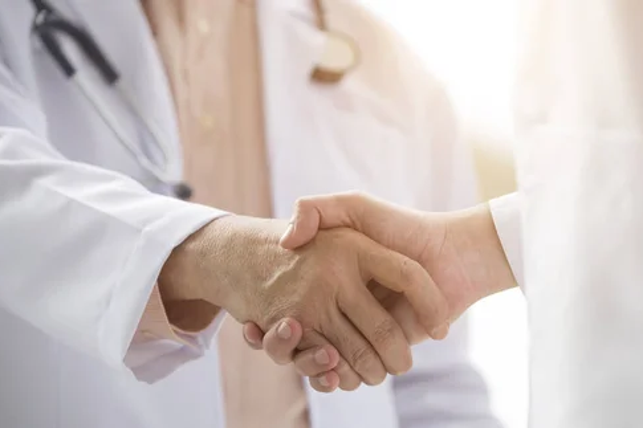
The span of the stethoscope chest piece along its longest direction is 1.7 inches.
